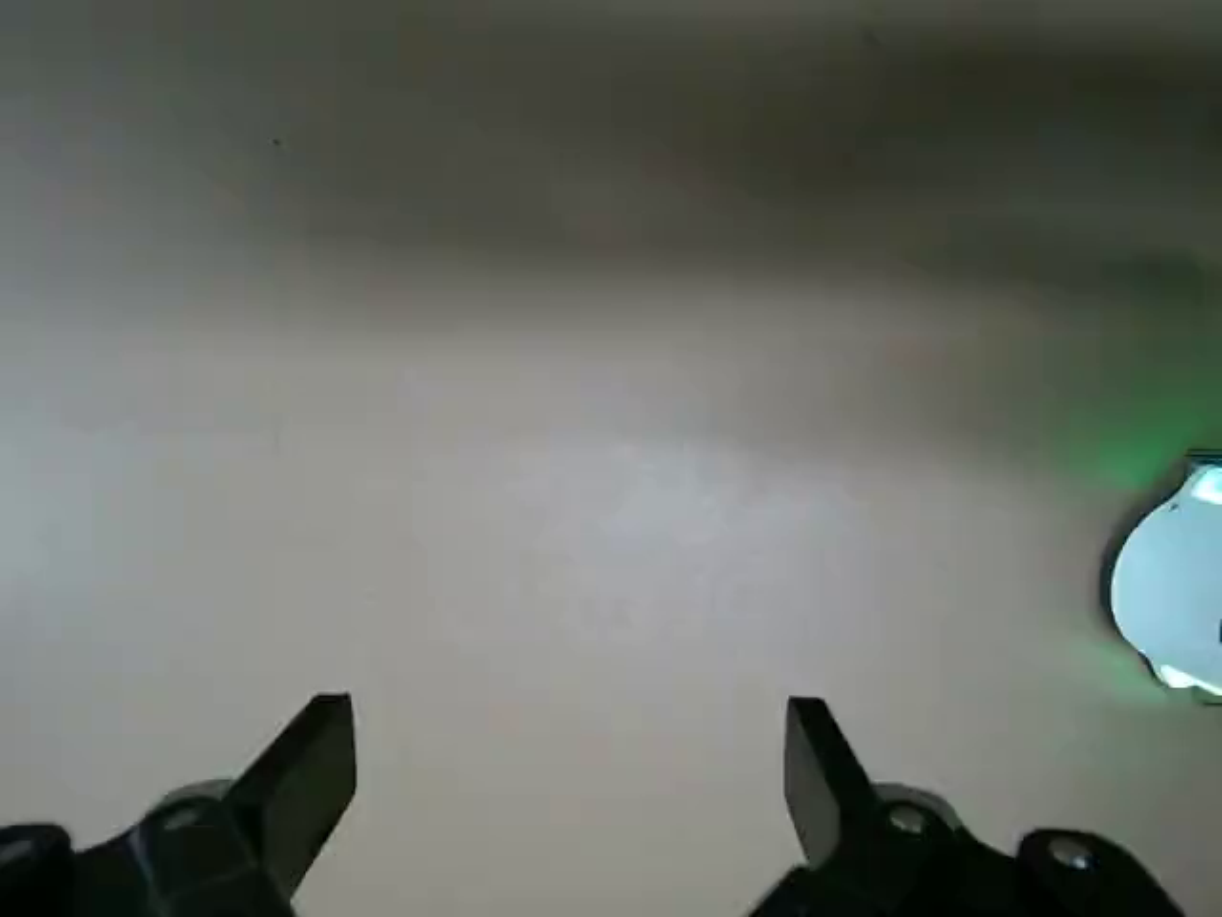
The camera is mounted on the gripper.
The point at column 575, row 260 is 0.0in above the table.
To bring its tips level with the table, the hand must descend 14.5in.
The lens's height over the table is 20.2in.
